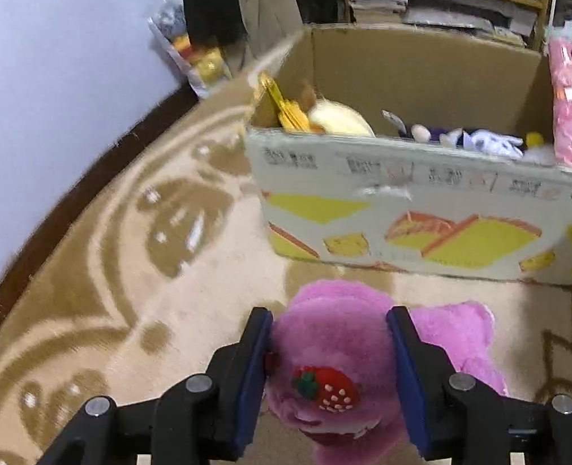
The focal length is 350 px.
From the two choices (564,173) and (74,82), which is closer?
(564,173)

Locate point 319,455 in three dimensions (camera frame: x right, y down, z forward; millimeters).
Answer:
(11, 86, 115)

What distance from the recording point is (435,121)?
0.910ft

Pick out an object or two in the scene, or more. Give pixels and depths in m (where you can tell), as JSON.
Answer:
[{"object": "pink plush toy", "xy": [335, 367], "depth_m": 0.097}, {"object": "lilac wall", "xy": [24, 56]}, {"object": "cardboard box", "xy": [437, 220], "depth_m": 0.175}]

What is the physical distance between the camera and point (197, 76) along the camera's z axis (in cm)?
111.3

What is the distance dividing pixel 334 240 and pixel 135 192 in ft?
0.72

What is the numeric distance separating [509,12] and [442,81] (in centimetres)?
108.2

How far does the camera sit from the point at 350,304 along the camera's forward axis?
0.11m

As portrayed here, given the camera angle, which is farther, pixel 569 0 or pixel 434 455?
pixel 569 0

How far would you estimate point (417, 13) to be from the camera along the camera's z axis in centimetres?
96.4

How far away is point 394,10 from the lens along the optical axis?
95.8 centimetres

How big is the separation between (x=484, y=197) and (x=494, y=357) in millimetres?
104

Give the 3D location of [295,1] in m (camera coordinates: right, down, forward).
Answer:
(0.009, -0.767, 0.984)

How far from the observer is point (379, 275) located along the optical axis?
22.8 cm

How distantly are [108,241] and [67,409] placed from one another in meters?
0.15

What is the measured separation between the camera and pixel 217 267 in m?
0.25

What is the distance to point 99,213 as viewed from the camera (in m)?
0.32

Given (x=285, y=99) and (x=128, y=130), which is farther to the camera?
(x=128, y=130)
